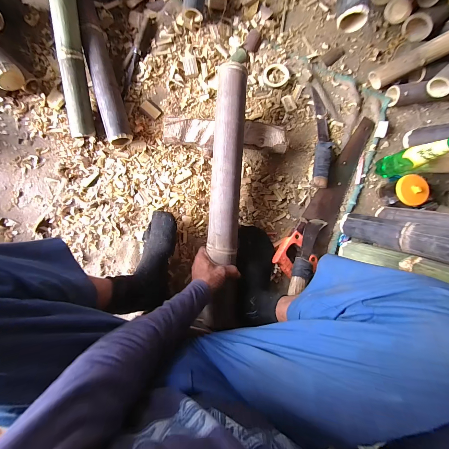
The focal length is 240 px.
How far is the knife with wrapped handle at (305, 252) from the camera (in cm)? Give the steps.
Endpoints: (317, 219), (296, 294)
Real size ≈ 20.3 cm
Apparent size = √((317 - 296)² + (294 - 219)²) = 78 px
Distance = focal length · real size / apparent size = 240 · 20.3 / 78 = 62.5 cm
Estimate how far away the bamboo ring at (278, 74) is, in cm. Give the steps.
Endpoints: (262, 76), (290, 76)
Real size ≈ 8.3 cm
Apparent size = 290 - 262 = 28 px
Distance = focal length · real size / apparent size = 240 · 8.3 / 28 = 71.1 cm
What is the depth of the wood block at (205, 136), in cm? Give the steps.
Endpoints: (163, 135), (288, 141)
Real size ≈ 33.9 cm
Apparent size = √((288 - 163)² + (141 - 135)²) = 125 px
Distance = focal length · real size / apparent size = 240 · 33.9 / 125 = 65.1 cm
